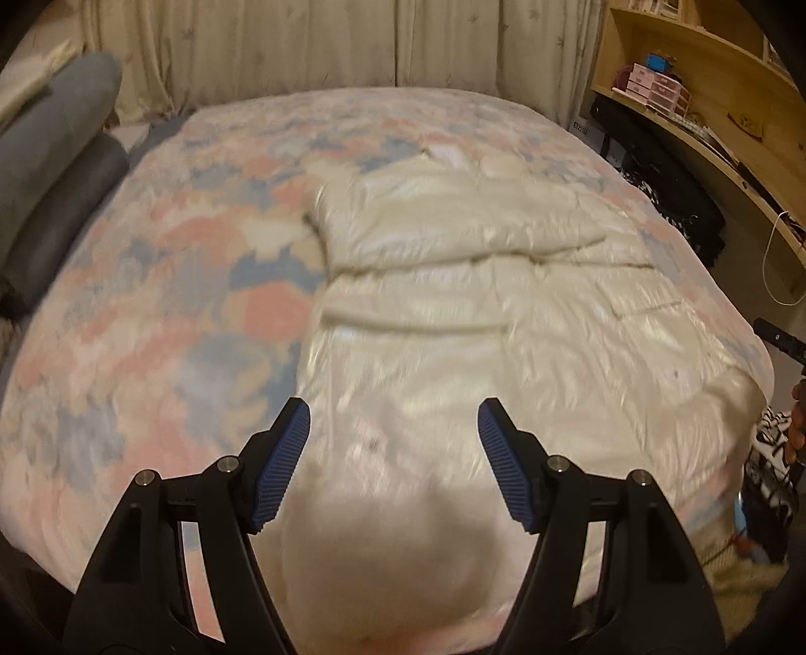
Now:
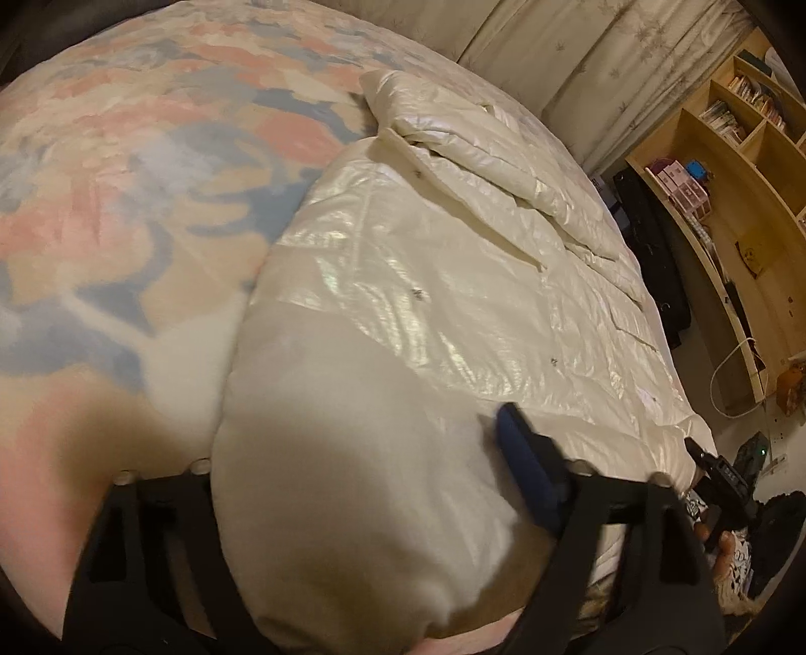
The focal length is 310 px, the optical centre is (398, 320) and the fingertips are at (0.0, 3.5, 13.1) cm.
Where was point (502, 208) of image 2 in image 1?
[455, 286]
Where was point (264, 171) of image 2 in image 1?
[264, 363]
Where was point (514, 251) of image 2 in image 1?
[471, 330]
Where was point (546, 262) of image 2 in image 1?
[508, 319]
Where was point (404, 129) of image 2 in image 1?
[345, 266]
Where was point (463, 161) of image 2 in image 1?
[406, 262]
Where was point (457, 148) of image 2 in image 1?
[393, 259]
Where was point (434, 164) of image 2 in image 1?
[379, 291]
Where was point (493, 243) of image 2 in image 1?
[450, 336]
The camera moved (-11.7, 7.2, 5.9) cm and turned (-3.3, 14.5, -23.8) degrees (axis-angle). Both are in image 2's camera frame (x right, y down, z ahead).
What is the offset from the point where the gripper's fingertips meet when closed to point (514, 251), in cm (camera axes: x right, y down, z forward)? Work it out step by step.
In image 1: (471, 330)
Lens distortion: small
Corrected for the turn = (471, 330) rotated by (3.3, -14.5, 23.8) degrees = (387, 324)
Shift in x = 387 - 514 = -127 px
Pixels from centre = 387 - 398 = -11 px
Depth = (focal length * move right - pixels from centre * move ahead) / shift = (310 * (-11.7) - (-11) * 5.9) / (-127) = (-3627 - (-64.9)) / (-127) = -3562.1 / (-127) = 28.0 cm
Right of the camera: about 11.3 cm
Down from the camera: about -6.7 cm
Offset = (right, down, depth) - fingertips = (11.3, -6.7, 28.0) - (0.0, 3.5, 13.1) = (11.3, -10.2, 14.9) cm
Between the fingers? no
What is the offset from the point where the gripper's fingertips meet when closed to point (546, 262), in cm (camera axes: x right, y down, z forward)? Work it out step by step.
In image 1: (508, 319)
Lens distortion: too large to triangulate
Depth: about 29.9 cm
Right of the camera: about 15.8 cm
Down from the camera: about -6.1 cm
Offset = (right, down, depth) - fingertips = (15.8, -6.1, 29.9) - (0.0, 3.5, 13.1) = (15.8, -9.6, 16.8) cm
Between the fingers? no
